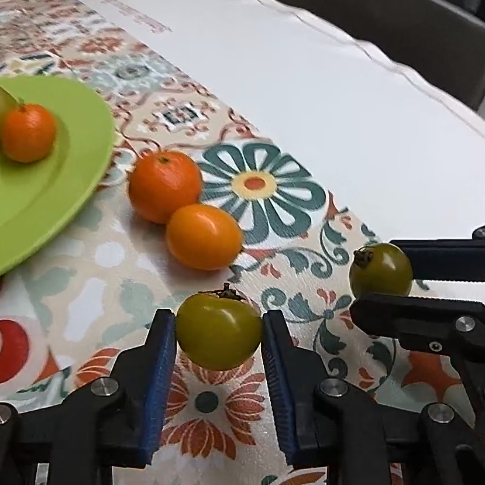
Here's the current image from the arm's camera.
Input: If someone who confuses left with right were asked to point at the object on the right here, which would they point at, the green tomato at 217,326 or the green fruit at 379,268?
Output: The green tomato.
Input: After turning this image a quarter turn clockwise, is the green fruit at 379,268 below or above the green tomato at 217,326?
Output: Below.
